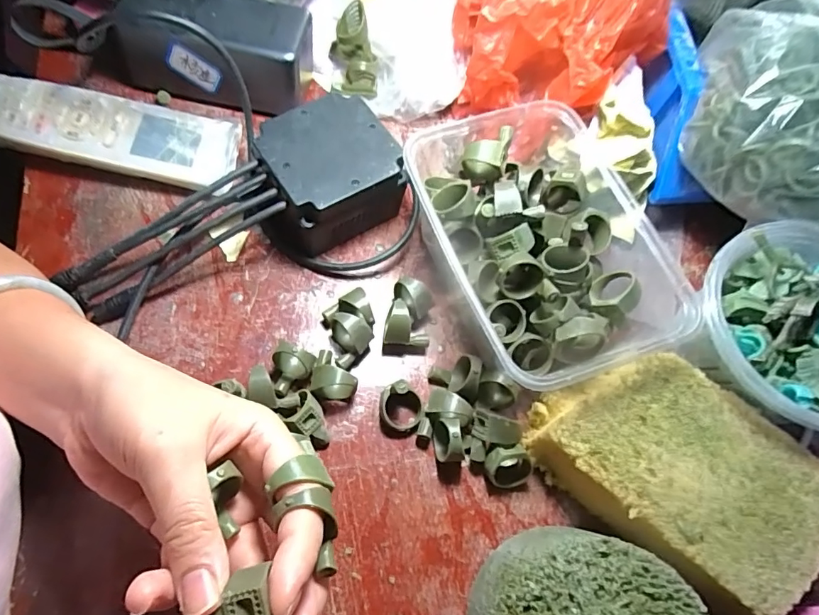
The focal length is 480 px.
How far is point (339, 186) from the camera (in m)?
0.29
